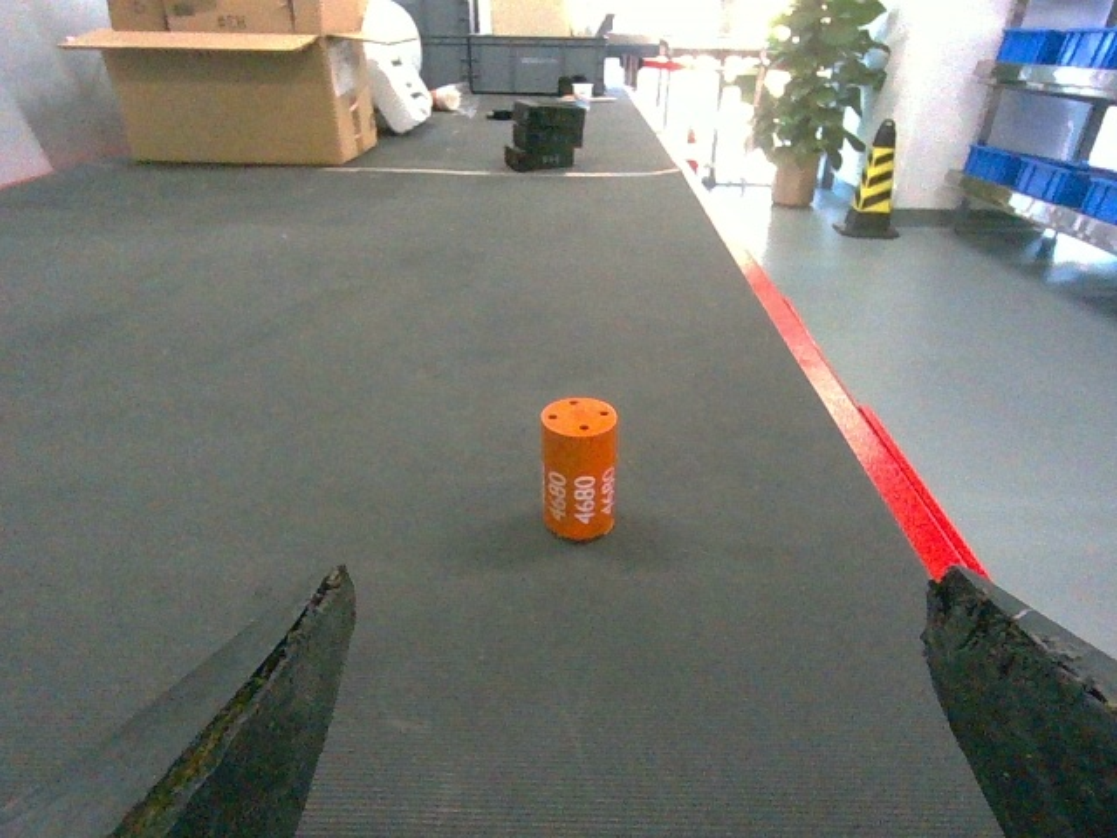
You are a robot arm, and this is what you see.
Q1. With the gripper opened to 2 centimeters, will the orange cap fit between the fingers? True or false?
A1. False

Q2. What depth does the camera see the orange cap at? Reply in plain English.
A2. The camera sees the orange cap at a depth of 40.7 centimeters.

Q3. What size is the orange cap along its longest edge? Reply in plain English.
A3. The length of the orange cap is about 8.9 centimeters.

